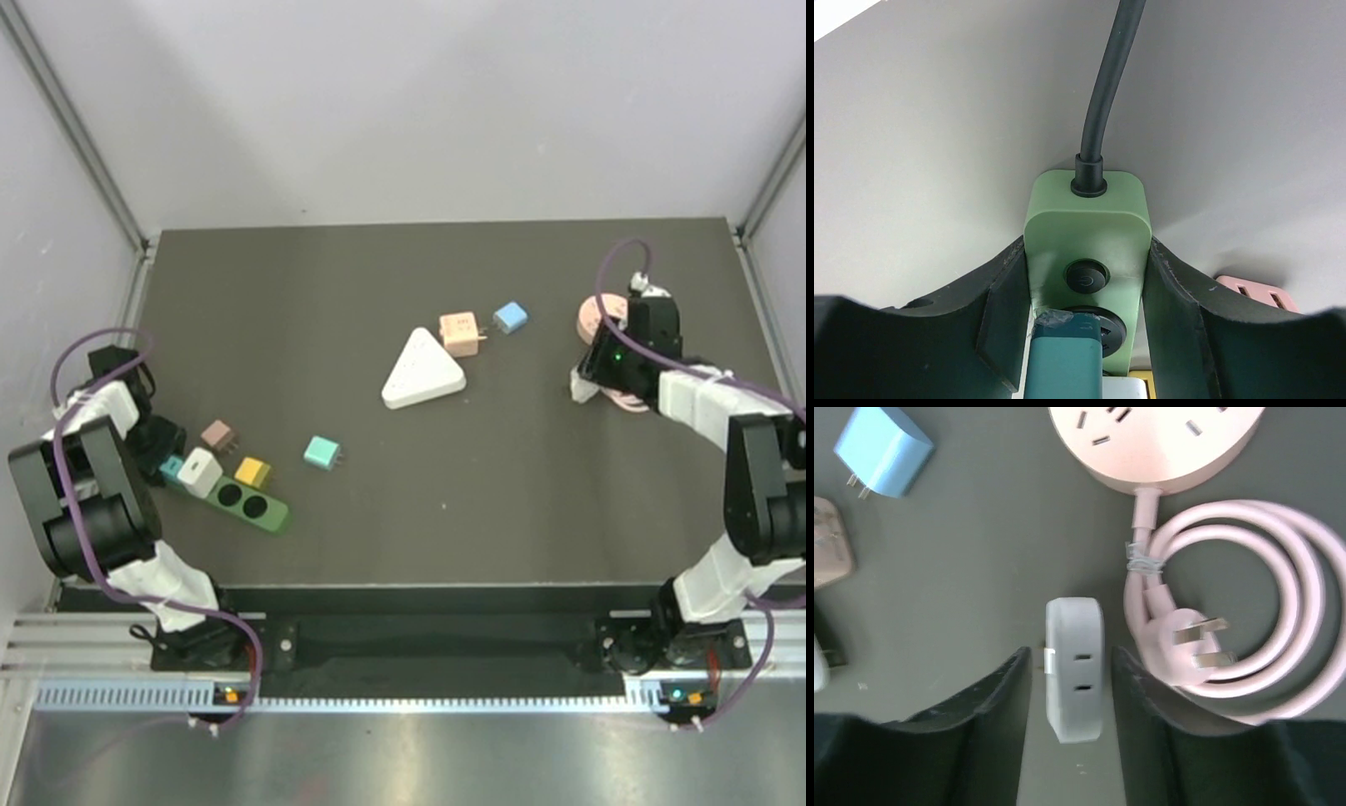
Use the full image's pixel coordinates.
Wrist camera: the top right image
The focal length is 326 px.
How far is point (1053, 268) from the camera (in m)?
0.120
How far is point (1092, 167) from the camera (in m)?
0.110
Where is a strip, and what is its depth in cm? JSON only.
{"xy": [1088, 220], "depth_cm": 10.9}
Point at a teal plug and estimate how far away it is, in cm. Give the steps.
Pixel: (1068, 356)
Edge pixels: (1029, 353), (1102, 353)
Size in the image = 1102 - 1029 = 73 px
Physical size: about 2.6 cm
Distance from the camera = focal length * physical size / size in the image = 326 * 2.6 / 73 = 11.6 cm
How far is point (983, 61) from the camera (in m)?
0.110
